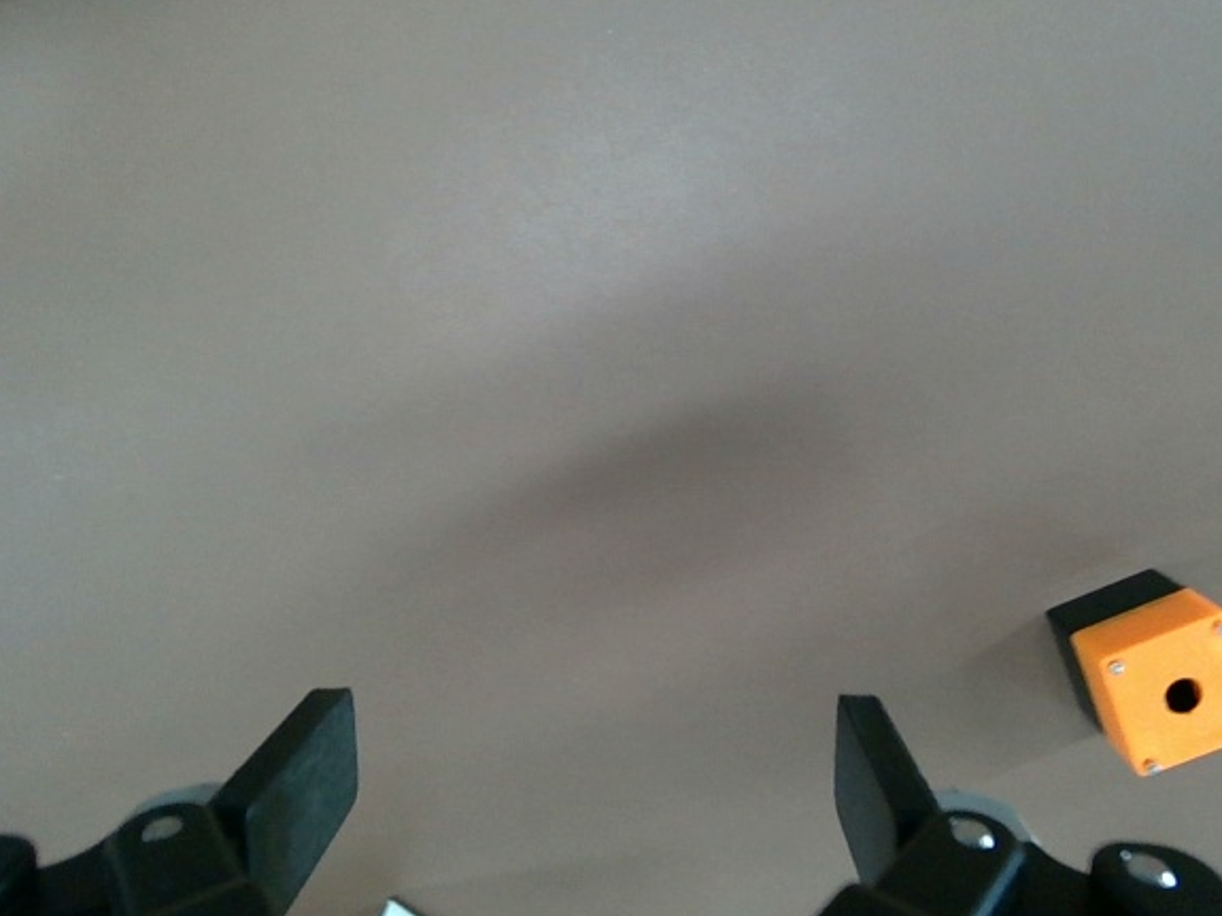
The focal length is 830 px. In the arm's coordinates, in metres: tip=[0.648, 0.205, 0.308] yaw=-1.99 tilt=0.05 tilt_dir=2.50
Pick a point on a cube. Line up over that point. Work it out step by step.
Cube: at (1180, 691)
Spot straight below the gripper: (639, 434)
Offset right in the picture ≈ 0.301 m
Offset up in the picture ≈ -0.143 m
Picture right, in the arm's axes = (cos(yaw), sin(yaw)) = (cos(-1.99), sin(-1.99)) = (-0.407, -0.913)
Picture up, in the arm's axes = (-sin(yaw), cos(yaw)) = (0.913, -0.407)
Move = offset right · picture right + offset up · picture up = 0.301 · (-0.407, -0.913) + (-0.143) · (0.913, -0.407) = (-0.253, -0.217) m
Goal = tip + move = (0.648, 0.205) + (-0.253, -0.217) = (0.395, -0.012) m
Length of the move = √((-0.253)² + (-0.217)²) = 0.333 m
Lined up before moving (within 0.02 m)? 0.333 ≥ 0.02, so no
